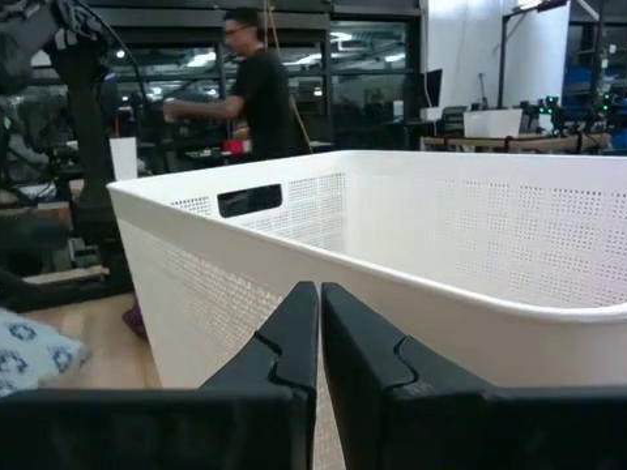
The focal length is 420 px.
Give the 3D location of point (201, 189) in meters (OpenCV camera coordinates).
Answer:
(-0.104, -0.042, 0.392)

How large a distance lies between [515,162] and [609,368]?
0.308m

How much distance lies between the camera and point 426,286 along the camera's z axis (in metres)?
0.107

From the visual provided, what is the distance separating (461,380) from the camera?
2.47 inches

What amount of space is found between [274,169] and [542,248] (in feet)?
0.830

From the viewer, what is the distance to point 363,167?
1.605 ft

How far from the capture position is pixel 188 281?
23.3cm

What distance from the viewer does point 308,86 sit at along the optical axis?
451.3cm

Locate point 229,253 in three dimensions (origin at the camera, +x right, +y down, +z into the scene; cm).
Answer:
(-3.7, 0.8, 18.4)

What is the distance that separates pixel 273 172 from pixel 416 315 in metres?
0.345

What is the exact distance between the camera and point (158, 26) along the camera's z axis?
398.7cm

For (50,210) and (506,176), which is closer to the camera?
(506,176)

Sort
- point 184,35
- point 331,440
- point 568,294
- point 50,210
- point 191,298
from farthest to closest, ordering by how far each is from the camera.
point 184,35, point 50,210, point 568,294, point 191,298, point 331,440

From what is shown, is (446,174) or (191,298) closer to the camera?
(191,298)

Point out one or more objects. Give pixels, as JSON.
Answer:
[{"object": "person", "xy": [261, 92]}]

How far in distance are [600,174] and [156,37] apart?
14.692ft

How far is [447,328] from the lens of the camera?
105 millimetres

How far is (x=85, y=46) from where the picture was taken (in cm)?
59.6
